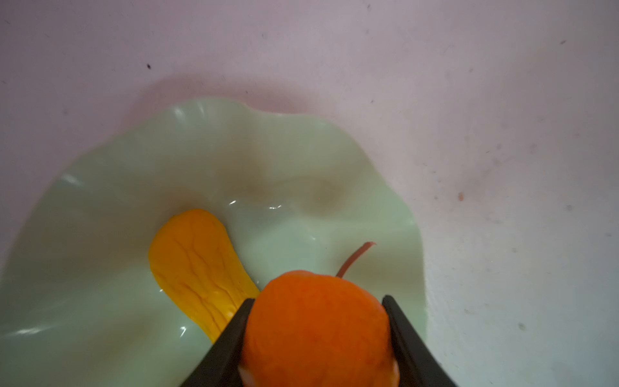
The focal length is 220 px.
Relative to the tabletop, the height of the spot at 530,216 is 0.000 metres.
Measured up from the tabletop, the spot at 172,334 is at 0.018 metres.
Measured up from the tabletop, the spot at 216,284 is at 0.041 metres.
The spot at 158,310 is 0.018 metres above the tabletop.
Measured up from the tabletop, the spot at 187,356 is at 0.018 metres.
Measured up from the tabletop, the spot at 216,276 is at 0.040 metres.
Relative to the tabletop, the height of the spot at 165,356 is 0.025 metres.
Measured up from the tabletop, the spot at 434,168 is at 0.000 metres.
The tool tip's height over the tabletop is 0.090 metres.
